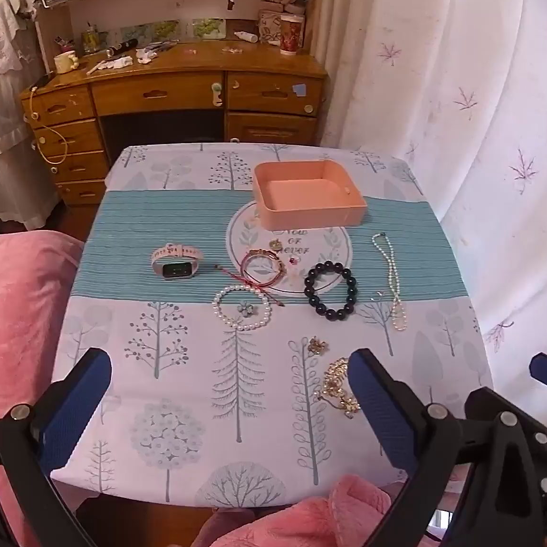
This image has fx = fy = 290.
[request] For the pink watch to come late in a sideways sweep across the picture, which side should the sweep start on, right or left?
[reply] right
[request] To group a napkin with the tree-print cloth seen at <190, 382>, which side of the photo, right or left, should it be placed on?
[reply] left
